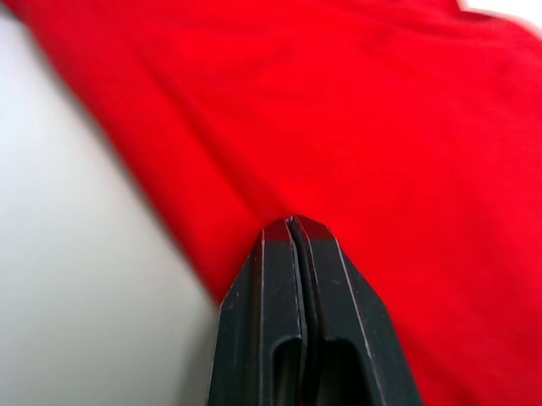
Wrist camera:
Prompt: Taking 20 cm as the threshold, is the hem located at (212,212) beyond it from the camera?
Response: nope

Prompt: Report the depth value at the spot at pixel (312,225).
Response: ~8.5 cm

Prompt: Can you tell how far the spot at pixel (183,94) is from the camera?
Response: ~12.1 cm

